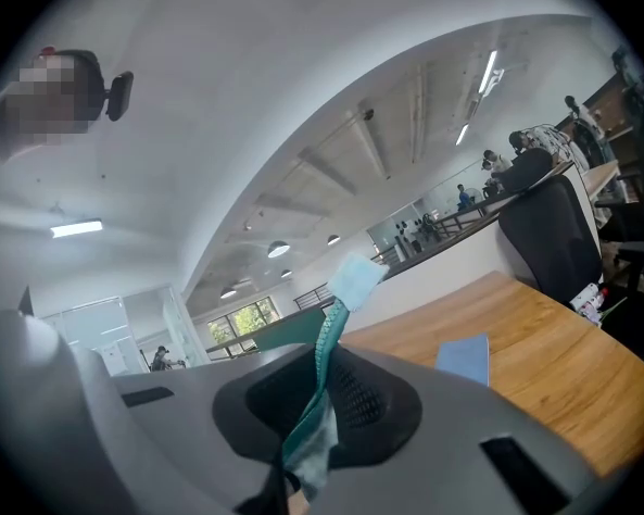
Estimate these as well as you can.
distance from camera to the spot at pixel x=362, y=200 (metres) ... 5.44
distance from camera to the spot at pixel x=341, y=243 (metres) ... 5.83
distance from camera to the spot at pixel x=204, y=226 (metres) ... 1.76
